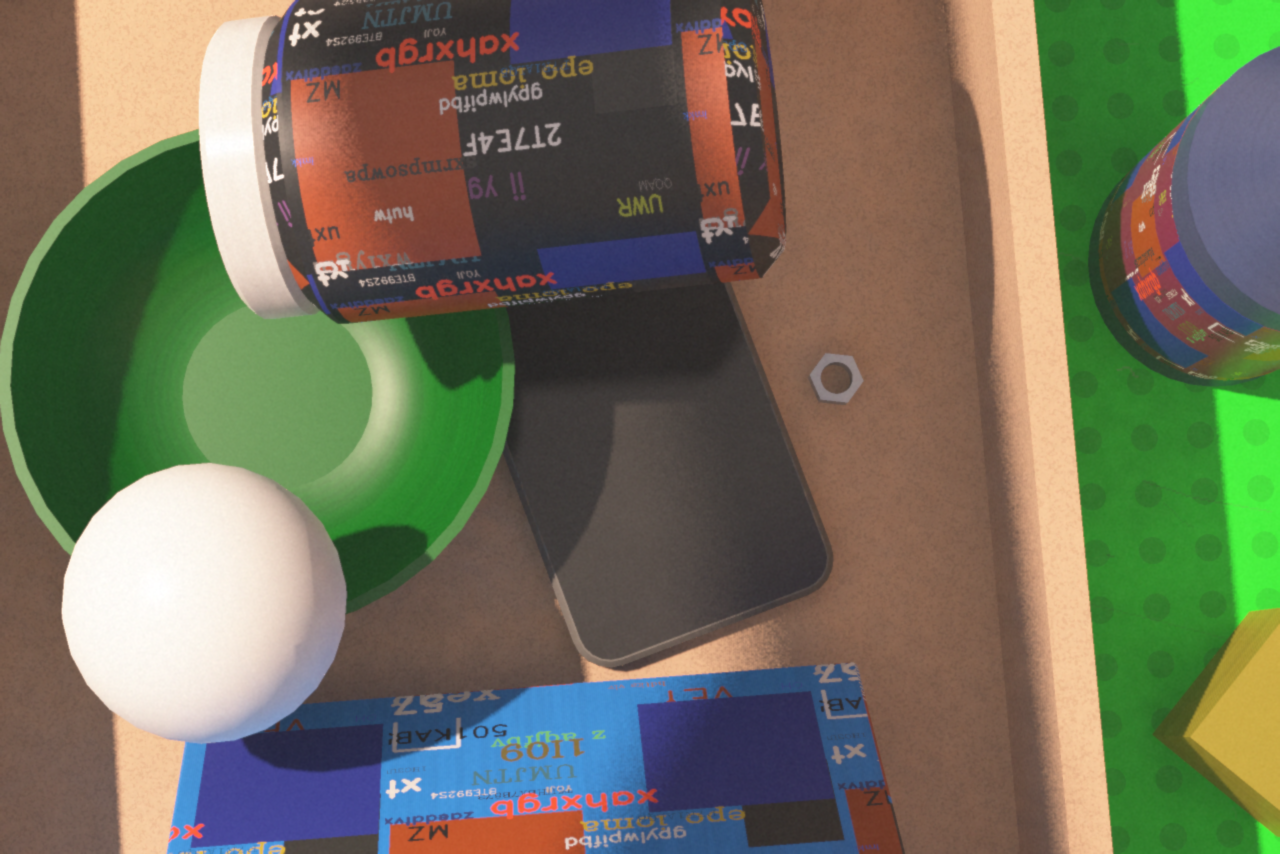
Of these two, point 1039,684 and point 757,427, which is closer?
point 1039,684

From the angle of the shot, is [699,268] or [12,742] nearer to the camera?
[699,268]

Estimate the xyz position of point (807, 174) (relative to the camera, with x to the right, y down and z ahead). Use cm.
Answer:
(4.7, -7.0, 70.6)

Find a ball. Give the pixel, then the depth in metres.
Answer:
(204,603), 0.576 metres

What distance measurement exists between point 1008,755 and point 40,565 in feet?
0.878

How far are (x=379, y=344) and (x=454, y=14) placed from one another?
13.6 centimetres

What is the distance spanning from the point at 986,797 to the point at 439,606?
15.7 cm

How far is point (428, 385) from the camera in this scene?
2.254 ft

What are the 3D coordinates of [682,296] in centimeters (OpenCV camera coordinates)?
(1.2, -3.6, 69.4)

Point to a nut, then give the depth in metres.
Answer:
[840, 362], 0.694 metres

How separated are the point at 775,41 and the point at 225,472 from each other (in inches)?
8.31

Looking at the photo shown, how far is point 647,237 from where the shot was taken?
1.898 ft

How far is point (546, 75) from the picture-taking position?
570 mm

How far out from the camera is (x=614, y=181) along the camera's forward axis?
57.0 cm

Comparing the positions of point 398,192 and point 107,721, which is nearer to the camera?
point 398,192

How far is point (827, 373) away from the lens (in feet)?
2.299

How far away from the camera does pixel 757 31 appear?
23.28 inches

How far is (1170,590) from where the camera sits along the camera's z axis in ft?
2.296

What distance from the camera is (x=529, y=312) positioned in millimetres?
692
